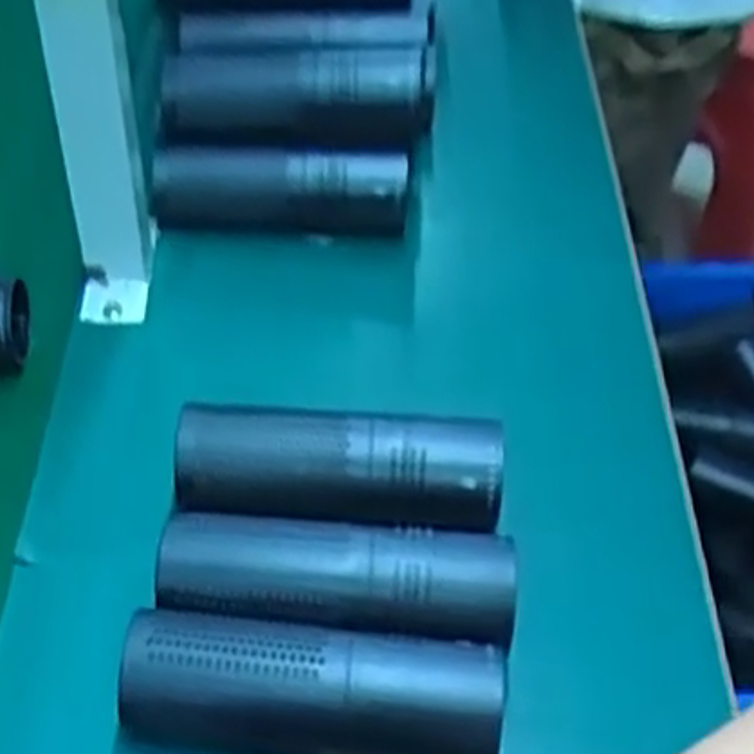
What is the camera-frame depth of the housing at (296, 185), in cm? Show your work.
Edge pixels: (152, 185), (408, 196)
Actual span parallel to the image plane ≈ 16.6 cm
Span in pixels = √((408 − 152)² + (196 − 185)²) = 256 px
Focal length ≈ 1190 px
Depth = focal length × actual span ÷ span in pixels = 1190 × 16.6 ÷ 256 = 77.2 cm
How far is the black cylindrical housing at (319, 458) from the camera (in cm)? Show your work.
Edge pixels: (175, 454), (502, 477)
Actual span parallel to the image plane ≈ 16.8 cm
Span in pixels = √((502 − 175)² + (477 − 454)²) = 328 px
Depth = focal length × actual span ÷ span in pixels = 1190 × 16.8 ÷ 328 = 61.0 cm
